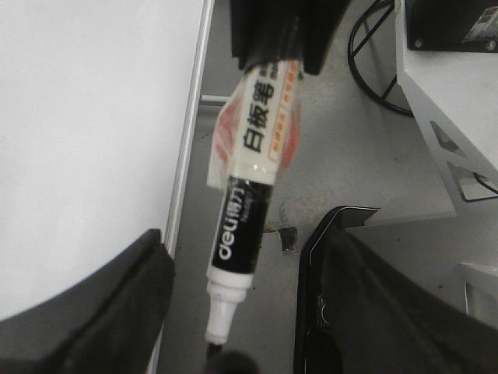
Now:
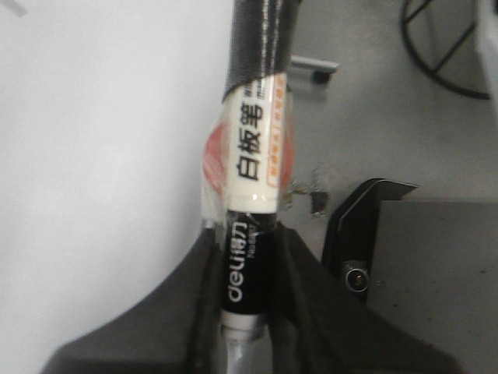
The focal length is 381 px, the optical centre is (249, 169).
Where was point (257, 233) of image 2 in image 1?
moved
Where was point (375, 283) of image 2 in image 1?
hidden
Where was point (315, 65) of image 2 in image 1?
hidden
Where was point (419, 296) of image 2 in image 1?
hidden
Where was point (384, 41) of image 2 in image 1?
[332, 75]
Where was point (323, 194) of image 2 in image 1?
[291, 229]
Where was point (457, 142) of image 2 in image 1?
[413, 163]
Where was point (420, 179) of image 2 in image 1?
[379, 202]
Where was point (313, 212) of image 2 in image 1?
[283, 249]
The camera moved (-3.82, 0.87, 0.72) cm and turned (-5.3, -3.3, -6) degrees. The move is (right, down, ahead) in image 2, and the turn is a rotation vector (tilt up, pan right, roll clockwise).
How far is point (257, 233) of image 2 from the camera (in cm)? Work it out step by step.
Match in image 1: it moved, so can't triangulate
Depth by eye ≈ 11.2 cm
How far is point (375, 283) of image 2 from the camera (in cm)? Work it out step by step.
Match in image 1: hidden, so can't triangulate
Depth by eye ≈ 80.4 cm
